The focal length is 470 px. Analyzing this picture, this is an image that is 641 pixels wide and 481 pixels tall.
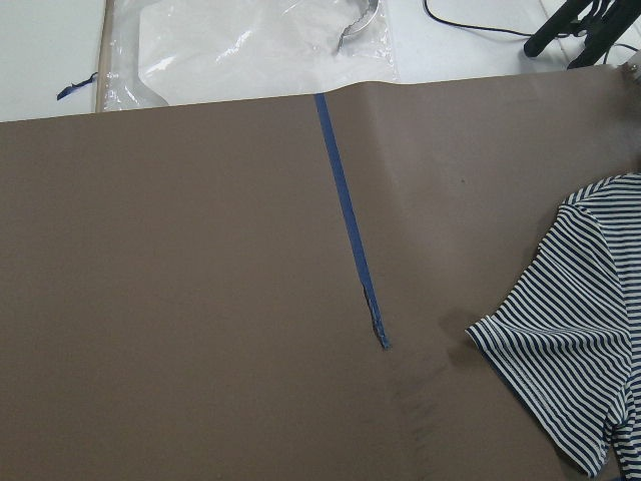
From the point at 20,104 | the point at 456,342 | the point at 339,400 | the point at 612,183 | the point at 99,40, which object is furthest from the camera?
the point at 99,40

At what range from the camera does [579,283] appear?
43.3 centimetres

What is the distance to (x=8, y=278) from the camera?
1.191ft

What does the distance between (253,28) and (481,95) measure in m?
0.303

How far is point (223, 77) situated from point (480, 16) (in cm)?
38.8

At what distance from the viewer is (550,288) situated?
42.5cm

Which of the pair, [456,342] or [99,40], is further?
[99,40]

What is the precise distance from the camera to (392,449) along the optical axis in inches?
14.21

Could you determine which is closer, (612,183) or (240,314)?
(240,314)

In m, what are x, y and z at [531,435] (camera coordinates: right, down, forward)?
(0.172, 0.158, 0.381)

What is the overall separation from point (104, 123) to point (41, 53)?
0.700 feet

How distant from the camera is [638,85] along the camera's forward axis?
0.528 metres

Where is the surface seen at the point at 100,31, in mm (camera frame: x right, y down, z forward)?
(-267, -256, 562)

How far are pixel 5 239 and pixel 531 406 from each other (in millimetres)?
449

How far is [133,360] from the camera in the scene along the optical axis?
356mm

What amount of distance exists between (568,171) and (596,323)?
0.155 meters

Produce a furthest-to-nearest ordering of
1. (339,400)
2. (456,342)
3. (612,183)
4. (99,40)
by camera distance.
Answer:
(99,40) → (612,183) → (456,342) → (339,400)

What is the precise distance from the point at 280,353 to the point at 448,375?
5.52 inches

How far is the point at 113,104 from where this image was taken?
0.529 m

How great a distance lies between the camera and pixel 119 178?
40.3 centimetres

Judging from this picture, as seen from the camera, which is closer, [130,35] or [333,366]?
[333,366]

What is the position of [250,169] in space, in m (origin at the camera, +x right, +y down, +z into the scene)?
(-0.064, -0.067, 0.424)

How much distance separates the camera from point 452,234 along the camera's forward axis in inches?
17.00
